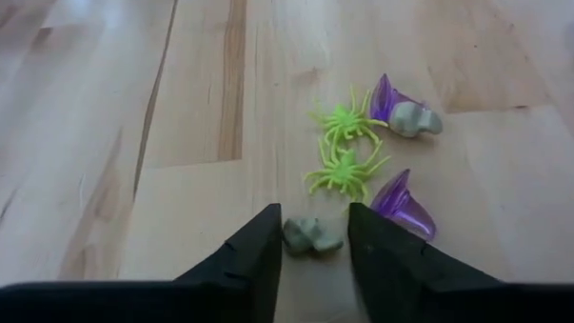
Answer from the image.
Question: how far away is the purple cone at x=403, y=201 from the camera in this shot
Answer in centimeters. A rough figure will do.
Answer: 11 cm

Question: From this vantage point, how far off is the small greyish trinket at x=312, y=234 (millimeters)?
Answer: 104 mm

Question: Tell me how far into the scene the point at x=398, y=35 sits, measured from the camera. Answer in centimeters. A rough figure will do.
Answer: 16 cm

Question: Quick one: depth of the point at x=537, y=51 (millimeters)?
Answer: 141 mm

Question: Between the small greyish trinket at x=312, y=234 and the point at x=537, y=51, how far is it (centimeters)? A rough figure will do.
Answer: 14 cm

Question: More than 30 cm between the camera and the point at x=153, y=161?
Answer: No

